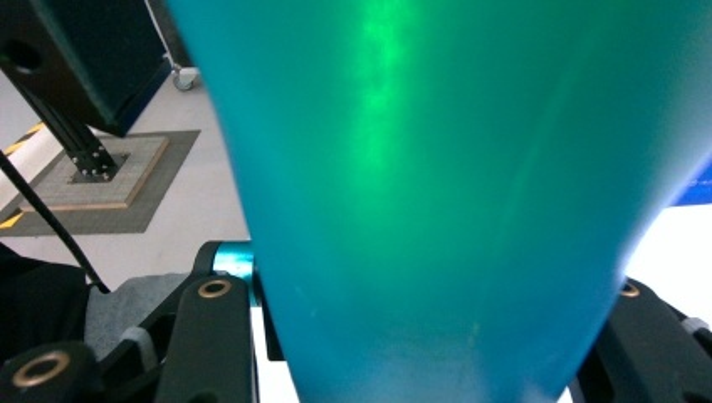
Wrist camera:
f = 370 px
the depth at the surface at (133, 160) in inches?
56 inches
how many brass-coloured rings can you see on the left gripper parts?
two of them
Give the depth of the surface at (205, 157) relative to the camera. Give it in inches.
58 inches
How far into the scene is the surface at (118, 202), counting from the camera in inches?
50 inches
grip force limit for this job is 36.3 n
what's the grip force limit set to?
the grip force limit is 36.3 n.
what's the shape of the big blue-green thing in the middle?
it's smooth and rounded, and gets narrower toward the bottom of the photo.
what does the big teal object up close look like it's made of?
it looks like smooth, shiny plastic.
